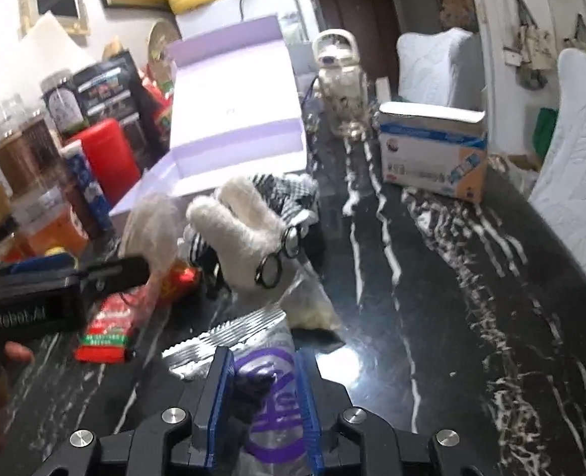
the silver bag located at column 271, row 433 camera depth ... 93 mm
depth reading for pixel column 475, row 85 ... 539 mm
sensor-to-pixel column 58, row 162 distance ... 340 mm
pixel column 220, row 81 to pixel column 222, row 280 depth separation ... 323 mm
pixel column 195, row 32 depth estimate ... 969 mm
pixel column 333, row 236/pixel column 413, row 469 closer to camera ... pixel column 413, row 469
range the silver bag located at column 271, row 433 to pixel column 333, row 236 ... 206 mm
